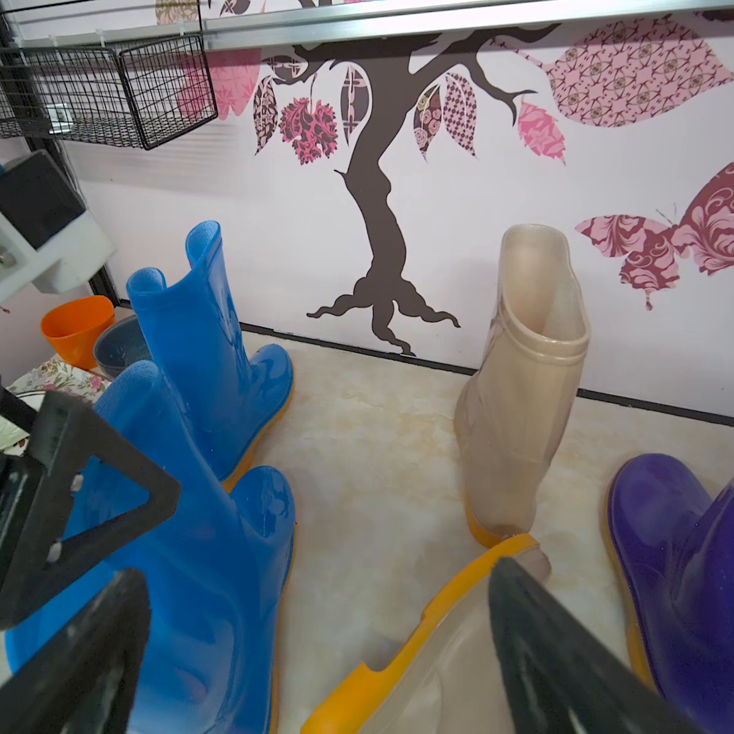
Q1. Imagine looking back at the camera from the far side of the scene. Would the beige boot at 514,404 be on your right or left compared to the blue rain boot at 237,391?
A. right
B. left
A1. B

Q2. Suppose someone insists the beige boot at 514,404 is not farther from the camera than the blue rain boot at 237,391. Are they wrong or right?
A. right
B. wrong
A2. A

Q3. If the beige boot at 514,404 were pushed sideways toward the image's middle, would it go left or right?
A. left
B. right
A3. A

Q4. In a depth visualization where nearer surfaces are drawn brighter, which would appear brighter, the blue rain boot at 237,391 or the beige boot at 514,404?
A. the blue rain boot
B. the beige boot
A4. B

